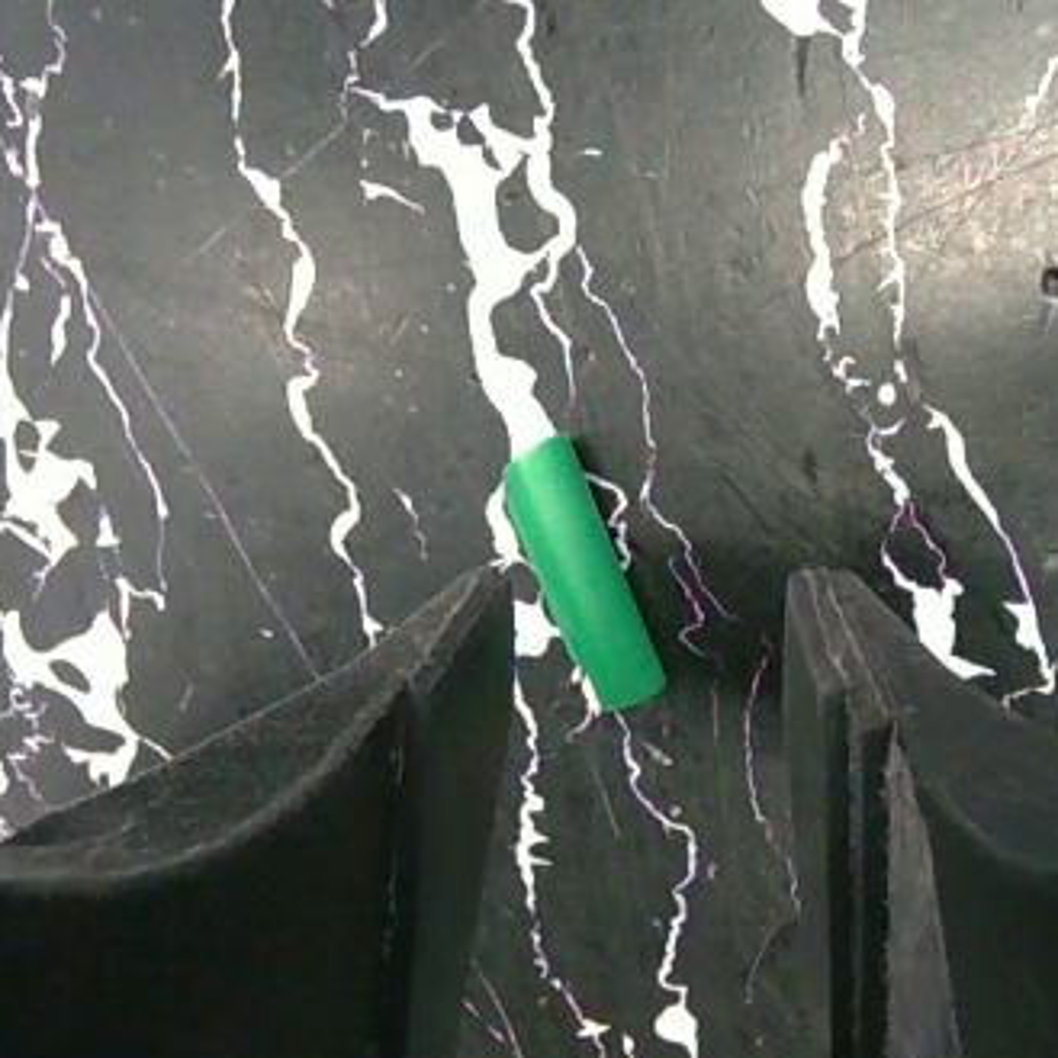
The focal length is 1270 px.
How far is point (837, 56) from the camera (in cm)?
18.0
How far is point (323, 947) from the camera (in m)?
0.071
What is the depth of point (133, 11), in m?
0.211
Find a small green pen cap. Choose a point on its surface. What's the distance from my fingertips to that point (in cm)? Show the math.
Where the fingertips would meet: pixel (647, 592), depth ≈ 14.9 cm
Small green pen cap: pixel (567, 541), depth ≈ 18.8 cm
Ahead = object depth - fingertip depth = 18.8 - 14.9 = 3.9 cm
Right of the fingertips ≈ -1.4 cm
Down from the fingertips ≈ -0.3 cm
Straight-line distance = √(ahead² + right² + down²) = √(3.9² + (-1.4)² + (-0.3)²) = 4.2 cm
